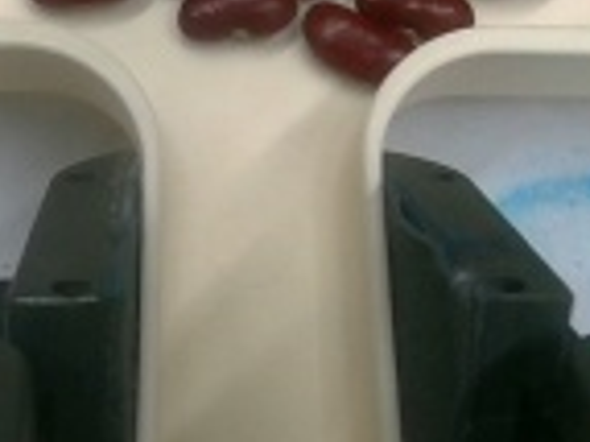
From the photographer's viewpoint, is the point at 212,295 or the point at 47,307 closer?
the point at 47,307

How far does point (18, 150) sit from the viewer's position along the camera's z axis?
11.3 cm

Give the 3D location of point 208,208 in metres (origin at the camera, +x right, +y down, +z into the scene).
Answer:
(-0.010, -0.001, 0.104)

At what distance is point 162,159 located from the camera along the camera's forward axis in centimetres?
10.5

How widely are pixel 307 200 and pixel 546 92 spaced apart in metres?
0.04

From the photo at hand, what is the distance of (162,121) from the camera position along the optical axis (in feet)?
0.35

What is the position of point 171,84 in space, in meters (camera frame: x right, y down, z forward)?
(-0.015, -0.016, 0.108)

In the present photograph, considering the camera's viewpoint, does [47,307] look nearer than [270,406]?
Yes

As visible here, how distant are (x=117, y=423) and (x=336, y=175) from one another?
4.7cm

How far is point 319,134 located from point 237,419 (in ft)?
0.12

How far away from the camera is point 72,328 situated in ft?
0.22

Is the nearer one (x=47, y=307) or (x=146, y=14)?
(x=47, y=307)

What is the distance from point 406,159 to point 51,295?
0.05 meters

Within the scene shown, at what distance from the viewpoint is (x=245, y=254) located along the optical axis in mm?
103

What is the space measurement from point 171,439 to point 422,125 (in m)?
0.05

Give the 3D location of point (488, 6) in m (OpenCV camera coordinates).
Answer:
(0.024, -0.027, 0.117)

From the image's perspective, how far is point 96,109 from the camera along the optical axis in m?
0.10

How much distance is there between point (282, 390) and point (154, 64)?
0.04m

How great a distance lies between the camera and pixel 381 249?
94mm

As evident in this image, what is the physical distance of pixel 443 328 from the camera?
2.93 inches

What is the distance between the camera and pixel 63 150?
0.11m
